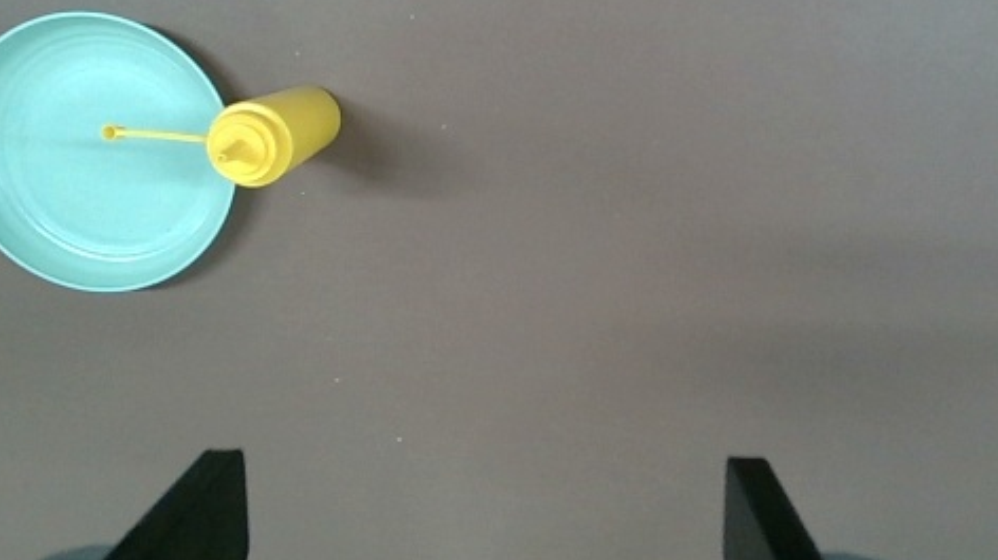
Is the bottle positioned to the left or right of the gripper in this frame?
left
How far is the bottle in front of your fingers, counting only the direction they point? (in centimeters)
approximately 28.6 cm
Going by the picture from the wrist, should the gripper shift up or shift down to point at the bottle?
up
